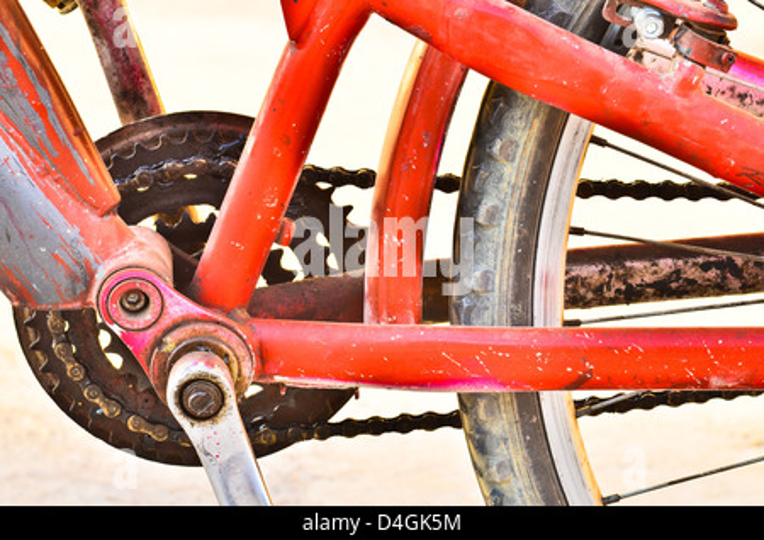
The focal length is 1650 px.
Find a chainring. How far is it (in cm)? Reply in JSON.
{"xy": [167, 204], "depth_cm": 91.3}
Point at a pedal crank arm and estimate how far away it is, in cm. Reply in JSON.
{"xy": [216, 428], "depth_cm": 79.9}
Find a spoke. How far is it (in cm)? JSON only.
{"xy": [605, 403], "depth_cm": 92.0}
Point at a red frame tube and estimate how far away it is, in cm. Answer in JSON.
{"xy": [408, 187], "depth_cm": 83.8}
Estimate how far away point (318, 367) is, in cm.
81.0
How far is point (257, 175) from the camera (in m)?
0.79
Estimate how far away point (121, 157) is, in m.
0.91
